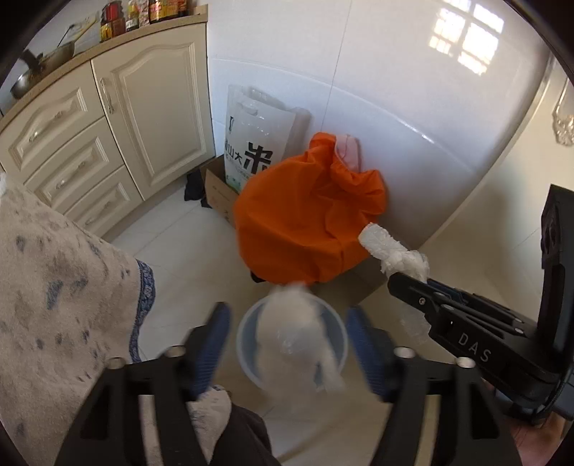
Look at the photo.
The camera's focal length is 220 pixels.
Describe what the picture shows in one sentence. A black gripper reaches down in a kitchen with cream cabinets, with a bulging orange bag and a white printed bag against the wall and a round, pale blue container on the floor.
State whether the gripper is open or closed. The gripper is open.
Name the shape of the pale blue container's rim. Round
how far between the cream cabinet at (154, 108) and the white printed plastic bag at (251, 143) 42.6 centimeters
